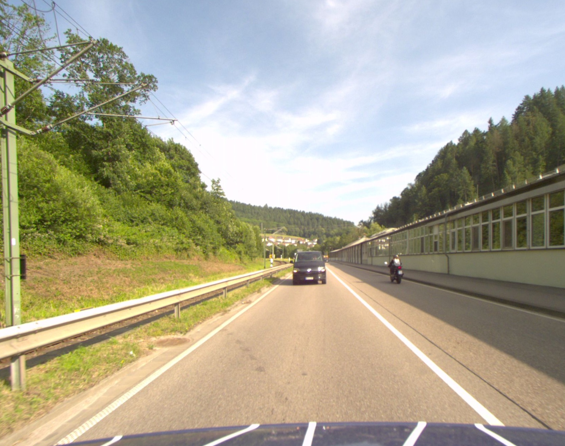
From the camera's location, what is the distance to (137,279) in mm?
21822

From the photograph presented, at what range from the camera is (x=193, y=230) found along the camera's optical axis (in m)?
43.7

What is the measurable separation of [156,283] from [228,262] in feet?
103

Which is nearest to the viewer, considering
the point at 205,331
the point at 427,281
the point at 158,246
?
the point at 205,331

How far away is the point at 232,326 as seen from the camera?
8.02 m

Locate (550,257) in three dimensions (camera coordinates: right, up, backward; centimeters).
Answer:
(1022, -129, -1132)

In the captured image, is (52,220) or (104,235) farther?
(104,235)

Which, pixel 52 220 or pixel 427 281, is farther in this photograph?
pixel 52 220

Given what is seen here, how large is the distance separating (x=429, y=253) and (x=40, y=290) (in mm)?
23928

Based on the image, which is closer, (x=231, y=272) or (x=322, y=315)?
(x=322, y=315)

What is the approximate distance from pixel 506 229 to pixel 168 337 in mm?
15074

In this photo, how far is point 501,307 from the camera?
867cm

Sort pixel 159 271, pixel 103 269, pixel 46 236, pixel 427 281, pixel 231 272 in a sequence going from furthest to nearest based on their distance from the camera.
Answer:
pixel 231 272, pixel 159 271, pixel 103 269, pixel 46 236, pixel 427 281

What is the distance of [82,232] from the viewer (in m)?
21.0

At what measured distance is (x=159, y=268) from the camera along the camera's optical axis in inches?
1043

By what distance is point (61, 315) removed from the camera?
13.6 m

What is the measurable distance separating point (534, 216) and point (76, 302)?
20163 mm

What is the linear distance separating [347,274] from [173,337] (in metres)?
22.6

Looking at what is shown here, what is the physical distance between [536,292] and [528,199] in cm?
413

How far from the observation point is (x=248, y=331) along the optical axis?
7.42 m

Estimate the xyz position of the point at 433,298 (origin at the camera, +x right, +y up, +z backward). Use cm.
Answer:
(559, -278, -1122)

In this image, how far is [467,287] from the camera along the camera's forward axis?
42.6 feet

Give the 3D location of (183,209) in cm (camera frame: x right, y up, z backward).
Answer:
(-1335, 158, -4671)
